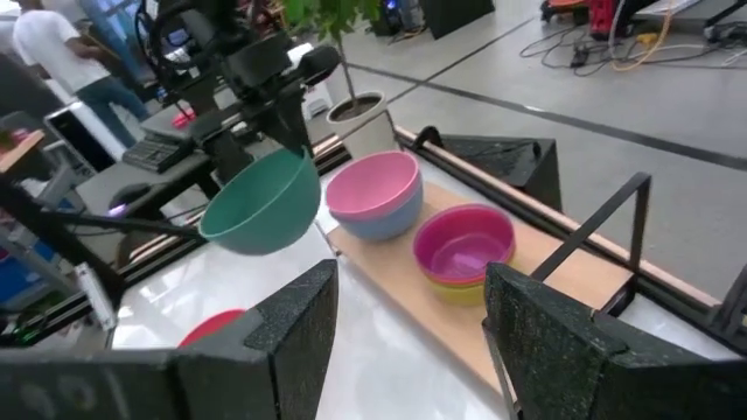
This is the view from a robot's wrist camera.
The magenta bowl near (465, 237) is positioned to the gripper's right.
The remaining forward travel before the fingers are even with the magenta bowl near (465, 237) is 36 cm.
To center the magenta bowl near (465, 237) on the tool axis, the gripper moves 10 cm right and 15 cm down.
